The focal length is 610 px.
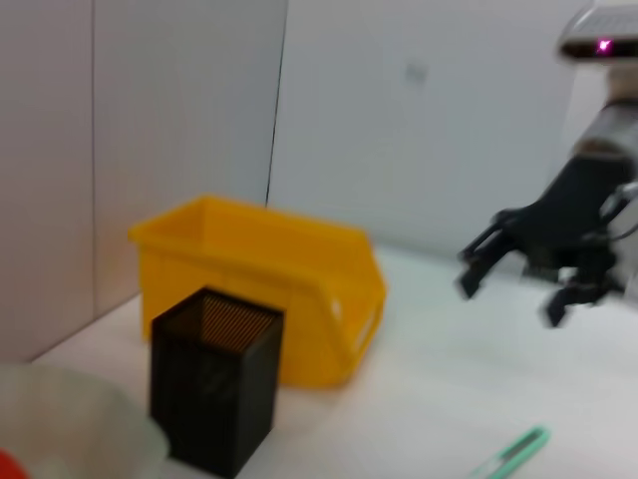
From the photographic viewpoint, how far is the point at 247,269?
0.508 metres

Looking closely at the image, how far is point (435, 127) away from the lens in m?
0.859

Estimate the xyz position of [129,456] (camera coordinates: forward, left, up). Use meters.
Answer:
(0.401, 0.120, -0.141)

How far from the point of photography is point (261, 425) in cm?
46.3

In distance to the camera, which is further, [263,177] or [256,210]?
[263,177]

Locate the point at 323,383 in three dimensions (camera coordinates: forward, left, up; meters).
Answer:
(0.536, -0.010, -0.125)

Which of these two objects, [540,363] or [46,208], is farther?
[540,363]

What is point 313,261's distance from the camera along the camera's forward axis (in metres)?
0.632

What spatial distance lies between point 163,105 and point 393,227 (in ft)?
1.366

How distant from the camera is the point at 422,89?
33.33 inches

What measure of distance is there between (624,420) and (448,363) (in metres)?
0.162

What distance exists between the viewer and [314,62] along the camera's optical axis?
87.6cm

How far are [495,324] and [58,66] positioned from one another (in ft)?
1.716

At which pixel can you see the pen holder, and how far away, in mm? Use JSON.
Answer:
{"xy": [215, 380], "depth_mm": 408}

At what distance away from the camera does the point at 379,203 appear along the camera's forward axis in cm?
91.9

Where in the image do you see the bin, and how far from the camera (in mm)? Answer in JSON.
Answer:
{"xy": [260, 268], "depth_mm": 502}

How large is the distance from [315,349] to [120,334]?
0.206 meters

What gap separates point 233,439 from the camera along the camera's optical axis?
42.0 cm

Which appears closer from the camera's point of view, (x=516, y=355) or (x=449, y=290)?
(x=516, y=355)
